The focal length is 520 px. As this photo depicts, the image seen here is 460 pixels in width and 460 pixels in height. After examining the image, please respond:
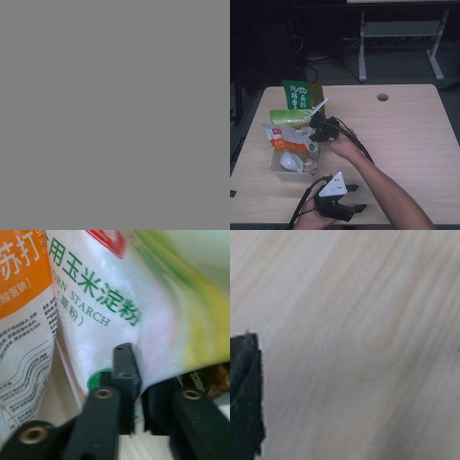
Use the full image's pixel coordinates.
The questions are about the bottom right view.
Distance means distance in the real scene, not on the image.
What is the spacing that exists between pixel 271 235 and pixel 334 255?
0.029m

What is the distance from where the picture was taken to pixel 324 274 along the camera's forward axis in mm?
215

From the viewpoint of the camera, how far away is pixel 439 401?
182 millimetres

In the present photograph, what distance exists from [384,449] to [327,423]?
0.068 feet

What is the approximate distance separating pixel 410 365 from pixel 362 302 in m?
0.034

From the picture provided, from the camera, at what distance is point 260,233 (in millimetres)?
225

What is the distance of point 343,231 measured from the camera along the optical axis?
23.2 centimetres

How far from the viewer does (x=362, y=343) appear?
195mm

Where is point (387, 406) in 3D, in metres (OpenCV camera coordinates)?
(0.015, 0.021, 0.179)

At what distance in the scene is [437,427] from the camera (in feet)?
0.578

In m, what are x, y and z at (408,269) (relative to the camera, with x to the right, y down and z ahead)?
(0.027, -0.032, 0.221)

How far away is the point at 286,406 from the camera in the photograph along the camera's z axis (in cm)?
17.5

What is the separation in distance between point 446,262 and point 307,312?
6.8cm

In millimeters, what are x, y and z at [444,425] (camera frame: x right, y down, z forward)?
(34, 27, 177)

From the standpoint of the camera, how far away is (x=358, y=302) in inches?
8.14

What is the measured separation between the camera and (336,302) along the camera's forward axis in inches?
8.09
